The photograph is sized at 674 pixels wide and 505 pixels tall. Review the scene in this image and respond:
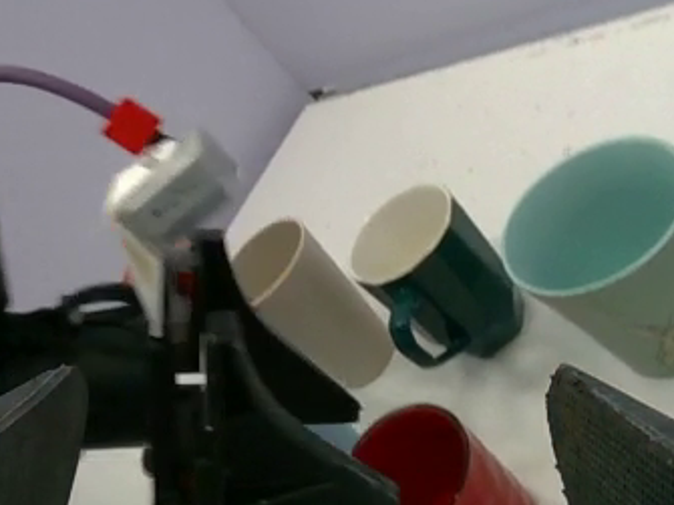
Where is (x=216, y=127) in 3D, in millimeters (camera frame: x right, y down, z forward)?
(-156, -161, 1023)

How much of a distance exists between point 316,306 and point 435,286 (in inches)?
4.15

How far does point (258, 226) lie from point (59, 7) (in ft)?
1.104

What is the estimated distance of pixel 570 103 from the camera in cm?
67.8

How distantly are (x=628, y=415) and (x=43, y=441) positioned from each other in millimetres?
88

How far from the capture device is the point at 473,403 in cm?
53.6

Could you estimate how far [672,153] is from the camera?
40.4 cm

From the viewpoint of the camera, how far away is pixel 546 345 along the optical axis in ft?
1.727

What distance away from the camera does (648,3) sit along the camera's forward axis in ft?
2.376

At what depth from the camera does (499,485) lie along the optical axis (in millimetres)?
418

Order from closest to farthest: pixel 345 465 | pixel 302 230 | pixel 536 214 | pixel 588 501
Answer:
pixel 588 501
pixel 345 465
pixel 536 214
pixel 302 230

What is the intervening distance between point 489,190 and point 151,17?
0.516 m

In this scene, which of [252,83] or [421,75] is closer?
[421,75]

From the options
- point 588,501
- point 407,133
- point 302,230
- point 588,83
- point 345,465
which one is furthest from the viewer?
point 407,133

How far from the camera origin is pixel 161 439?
306mm

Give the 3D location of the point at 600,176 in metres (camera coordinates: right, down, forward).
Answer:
(0.150, -0.044, 0.454)

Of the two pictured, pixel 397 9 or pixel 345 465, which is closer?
pixel 345 465

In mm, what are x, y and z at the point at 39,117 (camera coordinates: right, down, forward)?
(-333, -151, 877)

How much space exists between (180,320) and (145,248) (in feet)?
0.103

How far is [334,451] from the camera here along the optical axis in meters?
0.310

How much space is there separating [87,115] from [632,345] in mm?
693

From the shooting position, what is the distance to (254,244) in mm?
619

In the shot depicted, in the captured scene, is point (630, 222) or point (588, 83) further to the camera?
point (588, 83)
